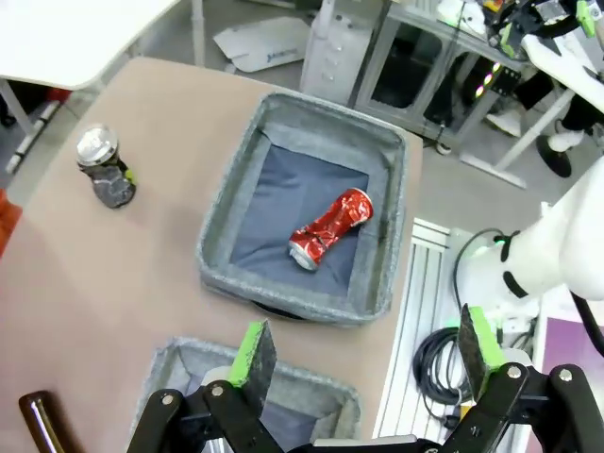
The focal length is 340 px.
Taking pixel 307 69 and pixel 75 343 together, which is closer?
pixel 75 343

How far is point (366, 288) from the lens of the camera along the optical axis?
446 millimetres

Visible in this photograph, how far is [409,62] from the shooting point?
58.88 inches

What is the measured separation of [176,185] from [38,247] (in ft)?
0.778

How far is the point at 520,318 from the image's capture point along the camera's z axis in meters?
0.567

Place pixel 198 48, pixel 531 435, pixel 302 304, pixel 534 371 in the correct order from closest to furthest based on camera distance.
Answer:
pixel 534 371 < pixel 302 304 < pixel 531 435 < pixel 198 48

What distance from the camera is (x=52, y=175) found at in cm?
44.9

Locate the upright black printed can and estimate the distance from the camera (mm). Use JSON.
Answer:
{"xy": [107, 169], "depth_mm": 368}

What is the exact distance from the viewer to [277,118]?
50.5 centimetres

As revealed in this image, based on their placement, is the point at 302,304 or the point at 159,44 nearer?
the point at 302,304

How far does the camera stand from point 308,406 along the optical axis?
0.369 metres

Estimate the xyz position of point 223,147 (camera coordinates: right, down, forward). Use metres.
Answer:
(-0.123, -0.131, 0.513)

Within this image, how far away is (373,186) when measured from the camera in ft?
1.694

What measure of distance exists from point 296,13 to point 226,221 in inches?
93.57

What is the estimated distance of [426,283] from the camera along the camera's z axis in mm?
634

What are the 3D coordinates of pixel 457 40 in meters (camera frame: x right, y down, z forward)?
(0.626, -0.773, 1.133)

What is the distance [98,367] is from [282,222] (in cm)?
31.8

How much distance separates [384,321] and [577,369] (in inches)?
14.94
